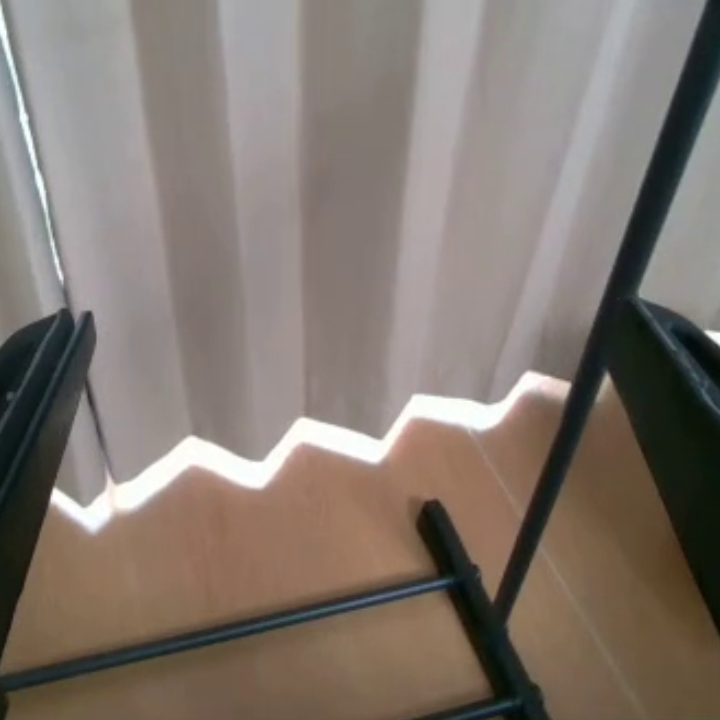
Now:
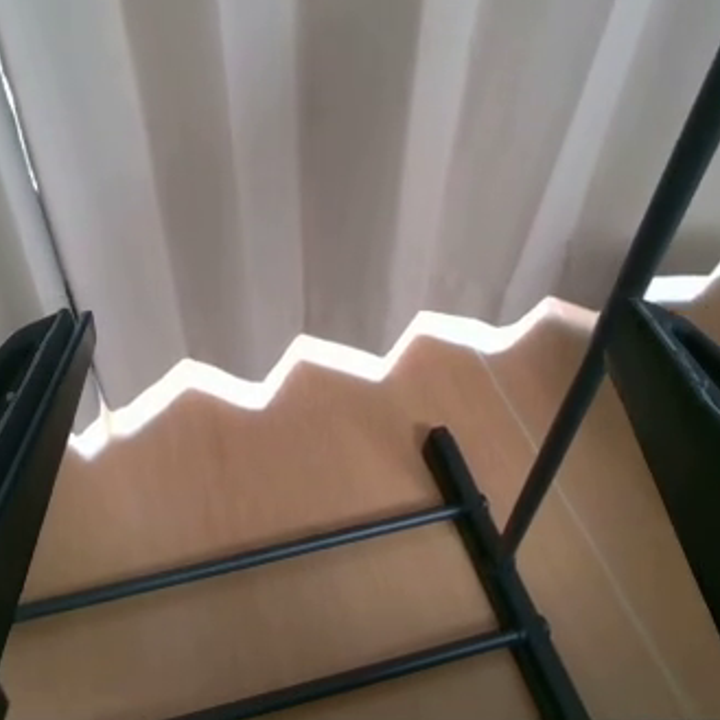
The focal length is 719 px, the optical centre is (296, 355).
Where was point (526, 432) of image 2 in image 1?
[513, 501]
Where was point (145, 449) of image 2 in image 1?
[147, 523]
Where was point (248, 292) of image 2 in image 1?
[250, 369]
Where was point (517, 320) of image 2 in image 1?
[505, 396]
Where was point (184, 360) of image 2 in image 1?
[189, 437]
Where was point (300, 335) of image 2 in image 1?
[301, 418]
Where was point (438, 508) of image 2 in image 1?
[432, 578]
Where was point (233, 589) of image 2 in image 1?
[232, 658]
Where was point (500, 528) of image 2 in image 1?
[491, 595]
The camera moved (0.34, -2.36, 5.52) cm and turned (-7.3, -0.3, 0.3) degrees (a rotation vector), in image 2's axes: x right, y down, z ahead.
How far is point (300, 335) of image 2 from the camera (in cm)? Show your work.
Same point in image 1: (301, 418)
Lens distortion: small
Without the rotation = (301, 418) rotated by (7.3, 0.3, -0.3) degrees = (305, 326)
Disparity in y = 326 - 335 = -9 px, too small to triangulate
Depth ~ 107.2 cm
